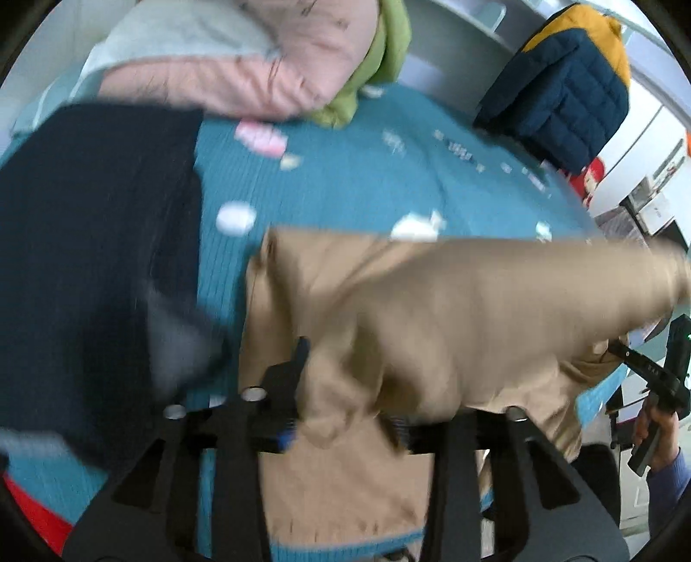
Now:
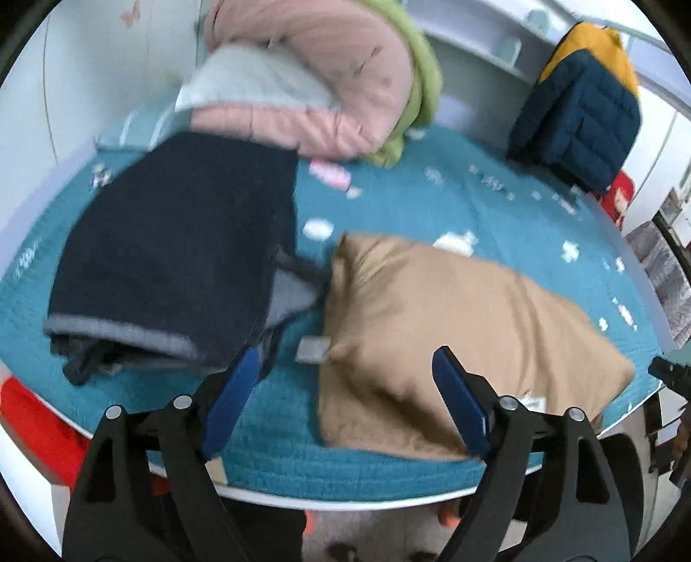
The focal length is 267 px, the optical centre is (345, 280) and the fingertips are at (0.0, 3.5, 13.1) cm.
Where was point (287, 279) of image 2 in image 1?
[165, 330]
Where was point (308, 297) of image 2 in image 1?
[199, 350]
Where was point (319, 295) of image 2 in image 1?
[218, 342]
